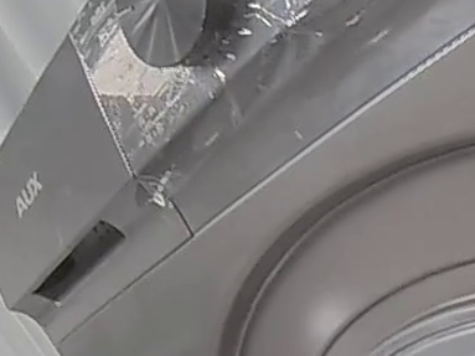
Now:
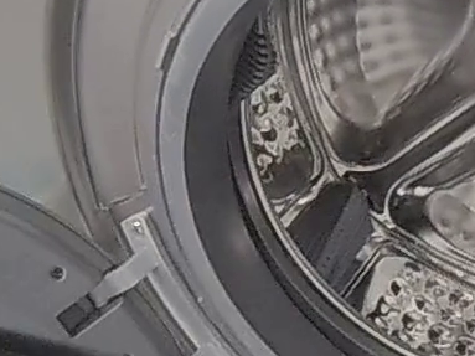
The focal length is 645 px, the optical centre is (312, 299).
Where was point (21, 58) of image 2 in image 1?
out of view
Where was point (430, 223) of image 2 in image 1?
out of view
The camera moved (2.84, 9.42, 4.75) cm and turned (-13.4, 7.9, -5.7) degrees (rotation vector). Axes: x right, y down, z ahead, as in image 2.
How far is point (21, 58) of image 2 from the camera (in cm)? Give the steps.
Match in image 1: out of view, so can't triangulate
Estimated depth: about 33.7 cm
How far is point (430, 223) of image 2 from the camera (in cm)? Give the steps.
Match in image 1: out of view, so can't triangulate
Estimated depth: about 65.6 cm
